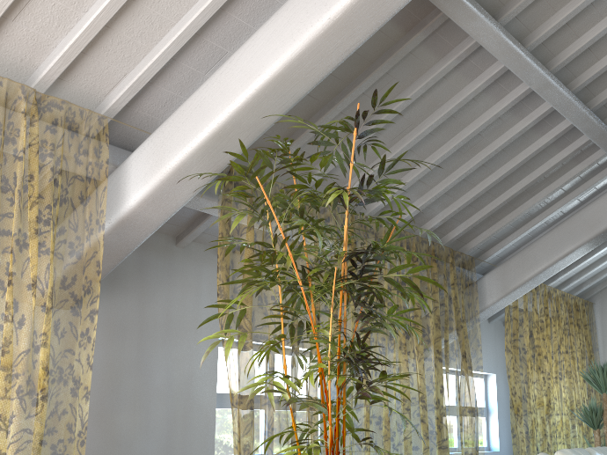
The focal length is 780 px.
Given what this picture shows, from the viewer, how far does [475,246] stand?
7.59m

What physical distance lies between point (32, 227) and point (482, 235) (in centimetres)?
1048

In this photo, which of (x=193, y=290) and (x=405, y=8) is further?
(x=193, y=290)

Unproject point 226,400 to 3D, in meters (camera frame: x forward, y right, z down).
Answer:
(6.12, -0.60, 1.35)

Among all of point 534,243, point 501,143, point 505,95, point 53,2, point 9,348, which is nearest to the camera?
point 53,2

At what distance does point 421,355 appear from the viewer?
1296 cm

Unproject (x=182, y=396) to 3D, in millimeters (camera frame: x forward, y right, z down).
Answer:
(5602, -856, 1201)

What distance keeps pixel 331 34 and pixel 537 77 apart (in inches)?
80.6

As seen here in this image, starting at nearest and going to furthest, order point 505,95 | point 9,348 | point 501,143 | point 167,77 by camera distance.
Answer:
point 167,77, point 505,95, point 501,143, point 9,348

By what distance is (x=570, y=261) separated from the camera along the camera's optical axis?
738 cm

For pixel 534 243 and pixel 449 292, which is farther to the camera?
pixel 449 292

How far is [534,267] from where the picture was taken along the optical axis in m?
7.37

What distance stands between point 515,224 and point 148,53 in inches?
180

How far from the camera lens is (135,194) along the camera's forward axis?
4.34 m

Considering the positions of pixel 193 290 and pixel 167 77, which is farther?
pixel 193 290

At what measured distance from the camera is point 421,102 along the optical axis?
5.45 meters

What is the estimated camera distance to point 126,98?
4392mm

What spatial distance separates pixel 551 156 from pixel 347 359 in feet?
13.0

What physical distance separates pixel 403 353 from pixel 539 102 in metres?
8.79

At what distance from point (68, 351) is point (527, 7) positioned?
657cm

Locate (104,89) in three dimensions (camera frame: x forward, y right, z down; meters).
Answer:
(4.37, -1.09, -0.76)

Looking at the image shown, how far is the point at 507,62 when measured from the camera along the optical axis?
4955 mm

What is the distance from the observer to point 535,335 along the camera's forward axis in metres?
17.2
